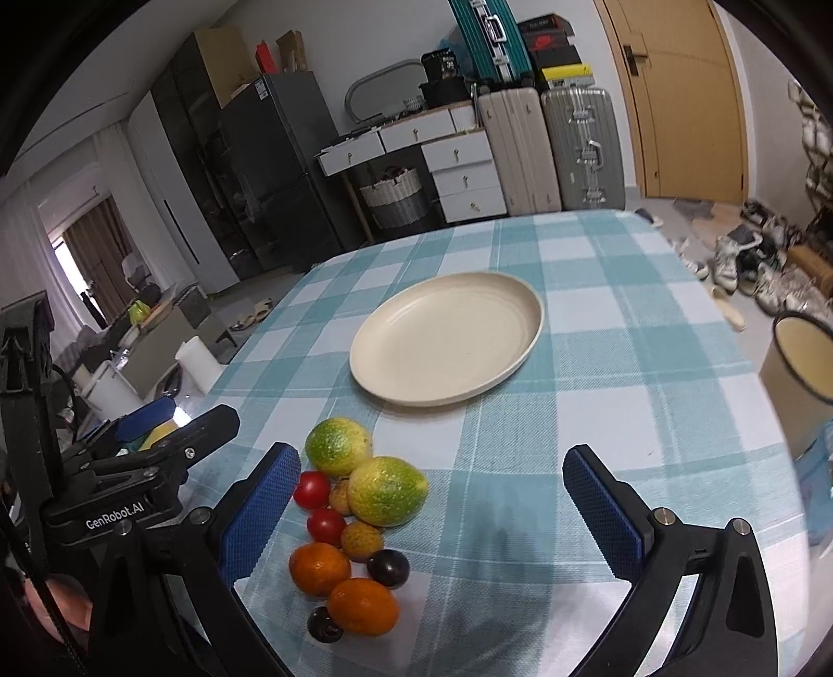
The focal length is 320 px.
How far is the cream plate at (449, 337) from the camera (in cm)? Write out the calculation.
Actual span: about 19.9 cm
Edges: (354, 376), (541, 301)
Span in the image = sqrt((541 - 354)^2 + (376 - 301)^2) = 201 px
Distance from the camera = focal length * actual span / span in the image = 320 * 19.9 / 201 = 31.7 cm
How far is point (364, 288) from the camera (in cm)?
50.2
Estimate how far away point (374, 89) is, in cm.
152.9
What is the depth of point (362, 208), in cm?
195.7
